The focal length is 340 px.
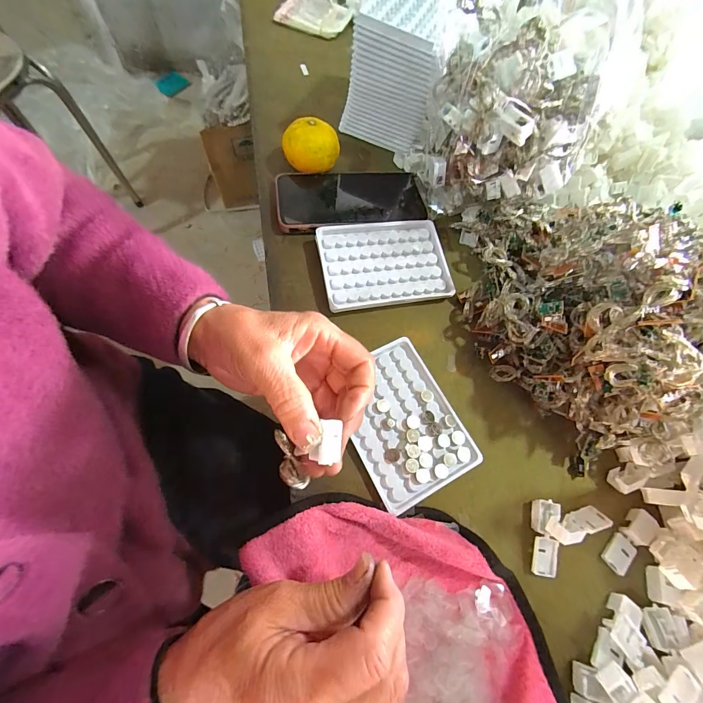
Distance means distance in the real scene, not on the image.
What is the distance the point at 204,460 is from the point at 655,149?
0.59 m

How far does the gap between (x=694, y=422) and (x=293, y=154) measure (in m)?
0.45

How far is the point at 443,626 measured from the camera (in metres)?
0.24

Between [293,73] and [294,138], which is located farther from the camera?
[293,73]

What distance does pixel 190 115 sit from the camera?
1.48m

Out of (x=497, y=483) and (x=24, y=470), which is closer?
(x=24, y=470)

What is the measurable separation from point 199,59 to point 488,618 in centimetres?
198.4

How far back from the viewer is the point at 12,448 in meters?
0.20

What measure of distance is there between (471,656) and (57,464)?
31.1 cm

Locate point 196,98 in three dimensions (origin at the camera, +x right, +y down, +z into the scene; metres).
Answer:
(-0.690, -1.131, 1.524)

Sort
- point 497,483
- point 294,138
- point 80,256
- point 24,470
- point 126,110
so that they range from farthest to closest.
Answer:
point 126,110 → point 294,138 → point 497,483 → point 80,256 → point 24,470

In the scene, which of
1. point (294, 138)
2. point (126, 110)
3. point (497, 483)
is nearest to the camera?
point (497, 483)

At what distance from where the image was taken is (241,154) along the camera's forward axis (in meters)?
1.10

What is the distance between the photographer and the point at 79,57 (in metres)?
1.18

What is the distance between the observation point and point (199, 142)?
1292mm

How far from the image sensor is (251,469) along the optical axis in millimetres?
331

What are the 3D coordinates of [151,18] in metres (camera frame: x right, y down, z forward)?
(-0.727, -1.212, 1.241)

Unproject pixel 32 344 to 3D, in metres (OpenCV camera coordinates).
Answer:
(-0.186, -0.004, 0.200)

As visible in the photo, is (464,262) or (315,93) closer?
(464,262)

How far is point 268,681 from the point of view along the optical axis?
155 mm

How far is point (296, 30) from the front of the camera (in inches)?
20.02

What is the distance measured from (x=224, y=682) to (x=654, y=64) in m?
0.75
